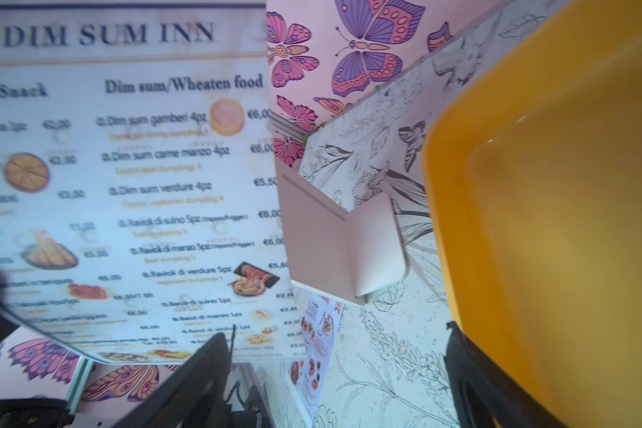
Which way is the Dim Sum Inn menu located at x=143, y=257 from the fingertips, left or right, and how far? Give it in centimeters. left by 8.3
lateral offset of the yellow tray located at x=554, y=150 from the gripper fingers? Give it in centimeters. right by 20.5
how far till the fingertips are even with the yellow tray
Give it in centimeters. Leave out the unit. 16.5
Along the gripper's pointing direction, would the Dim Sum Inn menu located at x=143, y=257 lie beyond a 1 centimeter advance? Answer yes or no. yes
